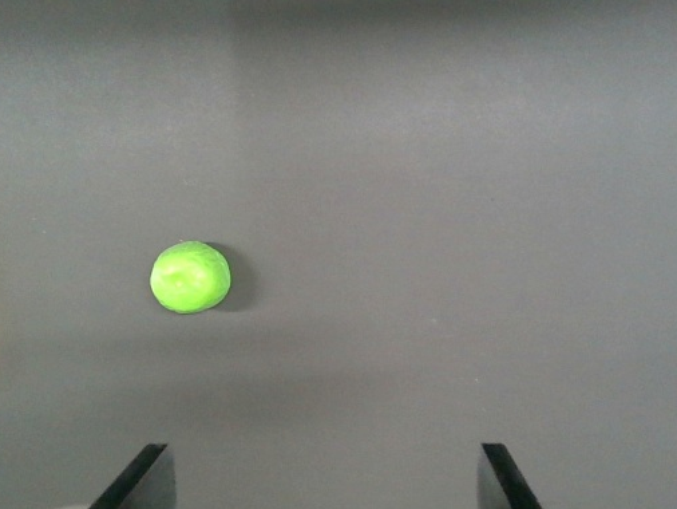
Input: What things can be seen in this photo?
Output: A bright green, roundish object on a plain grey surface, and the tips of two dark gripper fingers.
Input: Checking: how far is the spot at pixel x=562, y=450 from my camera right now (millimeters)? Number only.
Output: 595
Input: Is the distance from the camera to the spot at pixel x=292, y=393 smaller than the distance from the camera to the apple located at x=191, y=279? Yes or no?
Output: no
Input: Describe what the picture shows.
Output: A robot gripper's camera looks down at a mostly bare grey surface, where a single bright green, apple-like object sits left of centre and casts a small shadow.
